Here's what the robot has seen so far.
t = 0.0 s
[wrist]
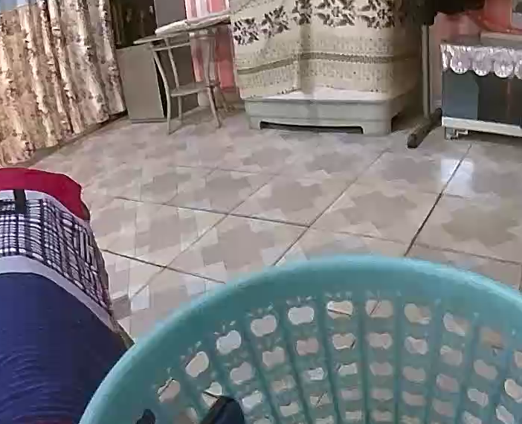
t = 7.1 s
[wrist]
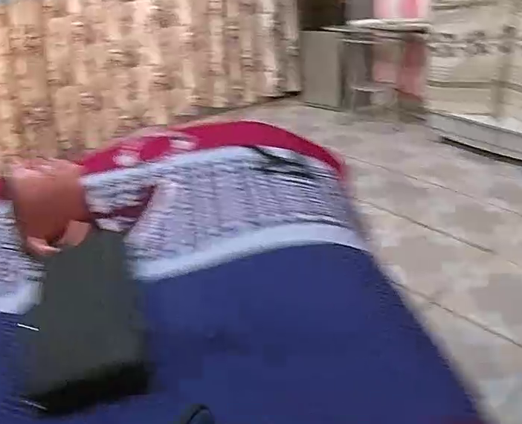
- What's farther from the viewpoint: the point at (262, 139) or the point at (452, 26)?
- The point at (452, 26).
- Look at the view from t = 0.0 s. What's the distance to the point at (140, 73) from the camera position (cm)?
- Looks like 272 centimeters.
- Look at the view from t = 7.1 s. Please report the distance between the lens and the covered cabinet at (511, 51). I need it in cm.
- Roughly 160 centimeters from the viewpoint.
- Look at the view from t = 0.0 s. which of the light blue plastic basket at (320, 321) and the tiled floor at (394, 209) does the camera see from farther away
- I'd go with the tiled floor.
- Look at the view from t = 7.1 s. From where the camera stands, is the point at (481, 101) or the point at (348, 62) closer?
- The point at (481, 101) sits closer.
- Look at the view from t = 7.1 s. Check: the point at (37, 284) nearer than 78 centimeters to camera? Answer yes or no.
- yes
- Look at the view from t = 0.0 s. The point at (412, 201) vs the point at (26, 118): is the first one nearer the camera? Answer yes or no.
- yes
